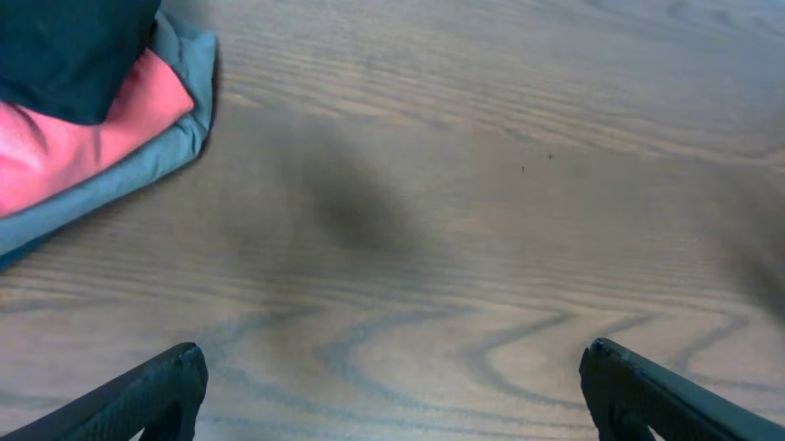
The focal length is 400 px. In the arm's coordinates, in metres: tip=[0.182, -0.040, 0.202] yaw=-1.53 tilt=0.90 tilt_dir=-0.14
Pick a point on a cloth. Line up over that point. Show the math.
Cloth: at (58, 152)
Going straight down, the gripper lands at: (327, 387)
Gap right in the picture: about -0.164 m
Gap up in the picture: about 0.115 m
Picture right, in the arm's axes = (cos(yaw), sin(yaw)) = (cos(-1.53), sin(-1.53)) = (0.041, -0.999)
Picture up, in the arm's axes = (-sin(yaw), cos(yaw)) = (0.999, 0.041)
Move = gap right * picture right + gap up * picture up = -0.164 * (0.041, -0.999) + 0.115 * (0.999, 0.041) = (0.108, 0.169) m
Target = tip + move = (0.182, -0.040) + (0.108, 0.169) = (0.290, 0.129) m
Length of the move = sqrt(0.108^2 + 0.169^2) = 0.201 m
Lined up already (within 0.02 m)? 0.201 >= 0.02, so no
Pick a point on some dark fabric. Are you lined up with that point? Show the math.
Dark fabric: at (71, 42)
Going straight down, the gripper lands at: (327, 387)
Gap right in the picture: about -0.148 m
Gap up in the picture: about 0.152 m
Picture right, in the arm's axes = (cos(yaw), sin(yaw)) = (cos(-1.53), sin(-1.53)) = (0.041, -0.999)
Picture up, in the arm's axes = (-sin(yaw), cos(yaw)) = (0.999, 0.041)
Move = gap right * picture right + gap up * picture up = -0.148 * (0.041, -0.999) + 0.152 * (0.999, 0.041) = (0.146, 0.154) m
Target = tip + move = (0.182, -0.040) + (0.146, 0.154) = (0.328, 0.114) m
Length of the move = sqrt(0.146^2 + 0.154^2) = 0.212 m
Lined up (within 0.02 m)? 0.212 >= 0.02, so no
